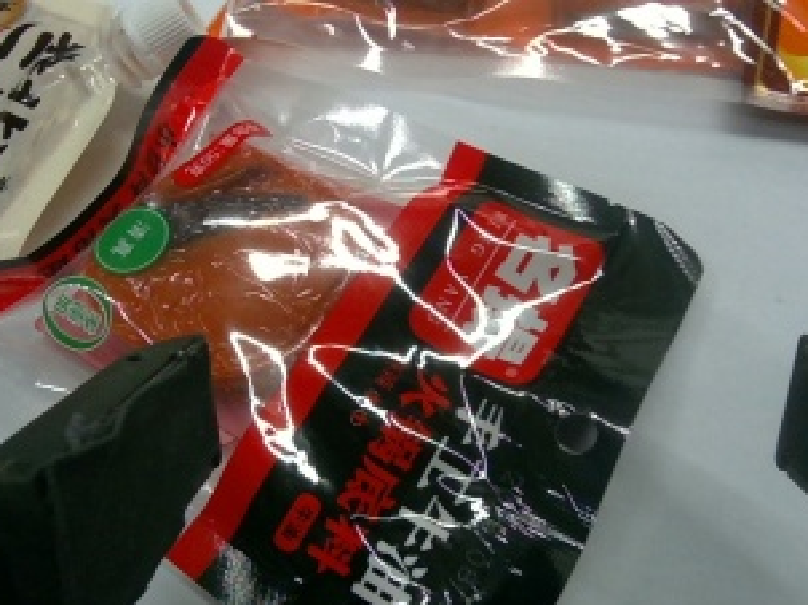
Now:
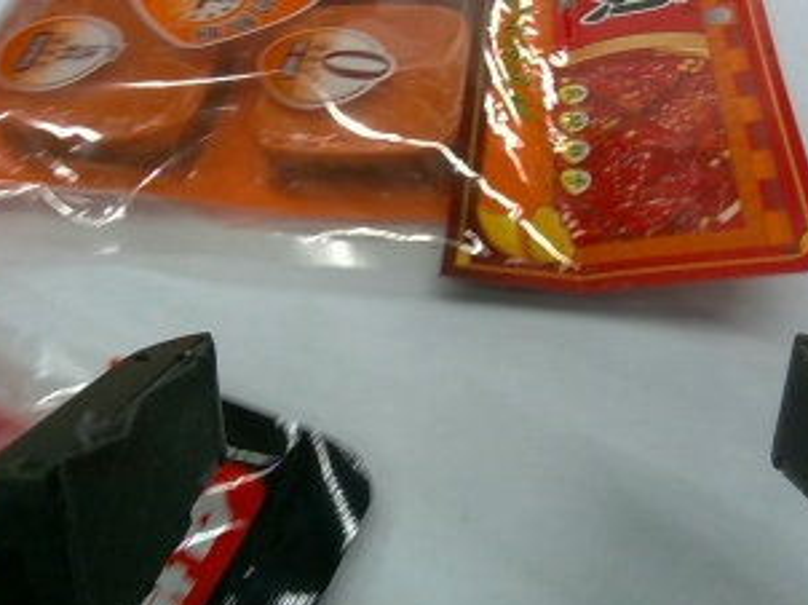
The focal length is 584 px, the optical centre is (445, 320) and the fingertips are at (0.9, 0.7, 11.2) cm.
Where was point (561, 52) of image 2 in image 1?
out of view
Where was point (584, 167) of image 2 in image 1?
out of view
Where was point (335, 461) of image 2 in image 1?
[673, 236]
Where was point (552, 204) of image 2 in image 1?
out of view
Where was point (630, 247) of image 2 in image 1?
out of view
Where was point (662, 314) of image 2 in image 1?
out of view
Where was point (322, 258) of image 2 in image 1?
[613, 91]
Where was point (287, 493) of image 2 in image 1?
[626, 260]
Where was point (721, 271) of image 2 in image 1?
out of view
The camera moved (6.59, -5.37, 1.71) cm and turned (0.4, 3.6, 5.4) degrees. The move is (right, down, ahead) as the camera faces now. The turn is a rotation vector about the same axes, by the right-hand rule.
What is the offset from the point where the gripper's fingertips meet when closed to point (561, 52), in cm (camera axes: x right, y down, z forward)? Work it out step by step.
Match in image 1: out of view, so can't triangulate
Depth ≈ 18.4 cm
Right of the camera = (x − centre x) × depth ÷ focal length = (561 − 445) × 18.4 ÷ 584 = 3.7 cm
Down from the camera = (y − centre y) × depth ÷ focal length = (52 − 320) × 18.4 ÷ 584 = -8.4 cm
Offset = (right, down, depth) − fingertips = (3.7, -8.4, 18.4) − (0.9, 0.7, 11.2) = (2.8, -9.1, 7.2) cm
Would closing now pinch that exact spot? no
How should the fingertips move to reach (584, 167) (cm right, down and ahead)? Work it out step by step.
Match in image 1: out of view, so can't triangulate
Depth ≈ 16.0 cm
Right of the camera = (x − centre x) × depth ÷ focal length = (584 − 445) × 16.0 ÷ 584 = 3.8 cm
Down from the camera = (y − centre y) × depth ÷ focal length = (167 − 320) × 16.0 ÷ 584 = -4.2 cm
Offset = (right, down, depth) − fingertips = (3.8, -4.2, 16.0) − (0.9, 0.7, 11.2) = (2.9, -4.9, 4.8) cm
Would closing now pinch that exact spot? no
